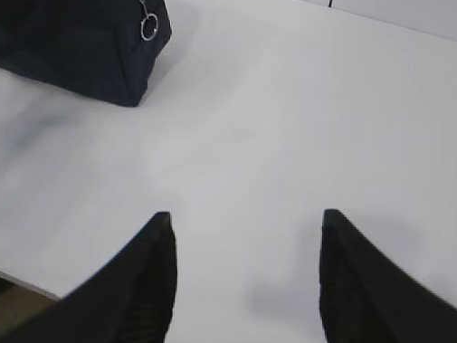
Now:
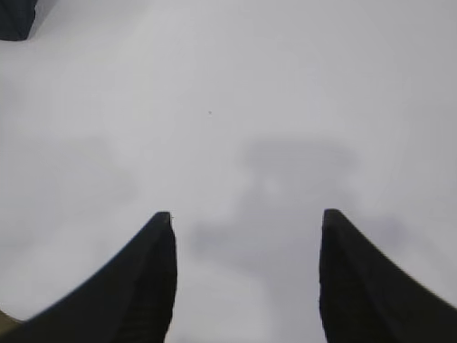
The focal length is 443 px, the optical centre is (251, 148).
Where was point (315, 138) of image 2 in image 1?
[376, 217]
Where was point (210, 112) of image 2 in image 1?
[281, 182]
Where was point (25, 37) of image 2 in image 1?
[137, 104]
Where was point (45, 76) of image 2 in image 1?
[147, 137]
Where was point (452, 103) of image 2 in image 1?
out of view
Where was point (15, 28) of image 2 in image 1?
[129, 96]
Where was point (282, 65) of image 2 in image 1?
[352, 146]
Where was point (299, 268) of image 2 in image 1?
hidden
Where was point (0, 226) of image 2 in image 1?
[94, 259]
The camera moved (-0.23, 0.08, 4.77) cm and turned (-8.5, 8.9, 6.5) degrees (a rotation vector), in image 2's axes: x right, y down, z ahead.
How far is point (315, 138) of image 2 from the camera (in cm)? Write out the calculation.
Same point in image 1: (376, 217)
Lens distortion: small
Without the rotation = (376, 217) rotated by (8.5, -8.9, -6.5) degrees = (306, 139)
Parallax in x = 306 − 315 = -9 px, too small to triangulate
Depth by eye ≈ 43.7 cm
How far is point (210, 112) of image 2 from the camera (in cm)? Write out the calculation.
Same point in image 1: (281, 182)
Lens distortion: small
Without the rotation = (281, 182) rotated by (8.5, -8.9, -6.5) degrees = (212, 116)
Parallax in y = 116 − 112 = 4 px, too small to triangulate
Depth by eye ≈ 43.6 cm
